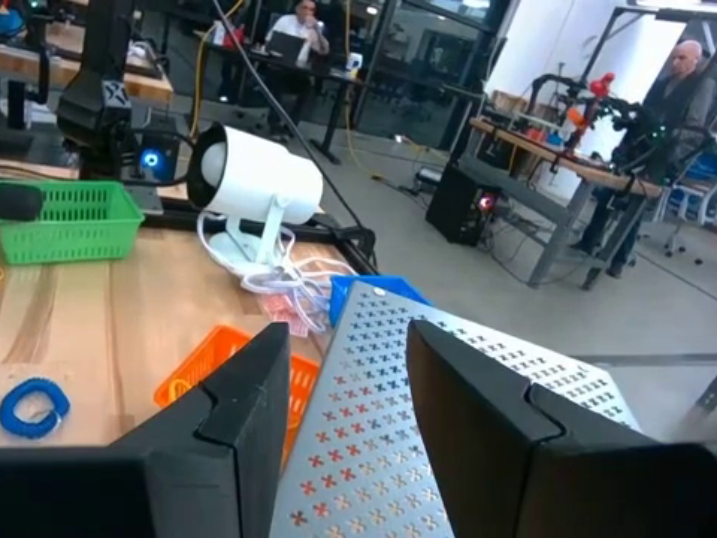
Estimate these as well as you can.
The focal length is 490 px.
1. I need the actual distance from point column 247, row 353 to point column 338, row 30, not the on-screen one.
Around 4483 mm, point to point.
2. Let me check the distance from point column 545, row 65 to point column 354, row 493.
That's roughly 4571 mm.
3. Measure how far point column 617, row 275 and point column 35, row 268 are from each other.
It's about 4476 mm.
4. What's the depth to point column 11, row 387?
Maybe 359 mm.
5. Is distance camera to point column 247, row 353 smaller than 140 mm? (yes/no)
yes
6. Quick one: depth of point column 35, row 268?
It's 498 mm away.
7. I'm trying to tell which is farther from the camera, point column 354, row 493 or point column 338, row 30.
Point column 338, row 30 lies farther out.
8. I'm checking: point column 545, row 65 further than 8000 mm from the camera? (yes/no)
no
